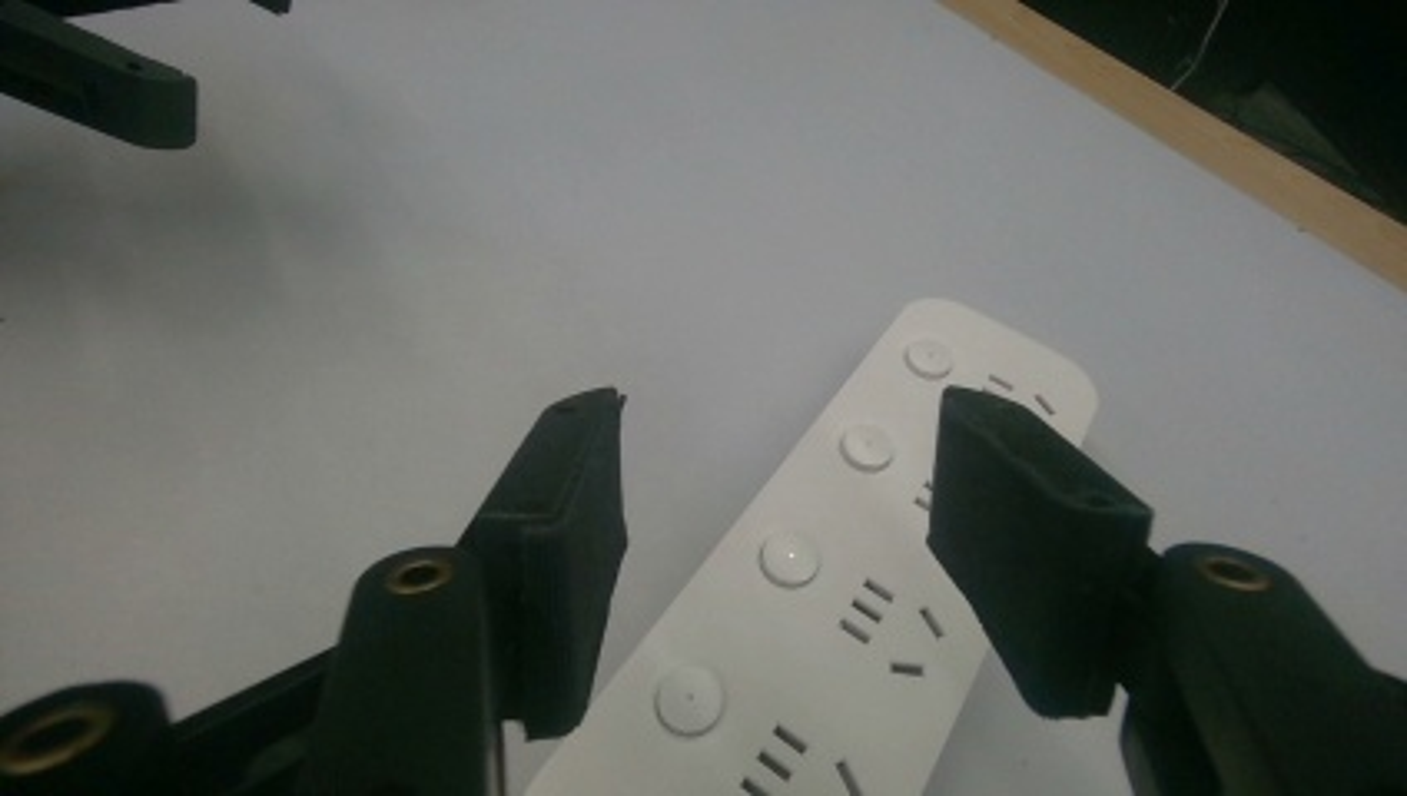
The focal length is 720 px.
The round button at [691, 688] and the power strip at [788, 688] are 2.2 centimeters apart.
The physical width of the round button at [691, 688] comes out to 1.5 centimeters.
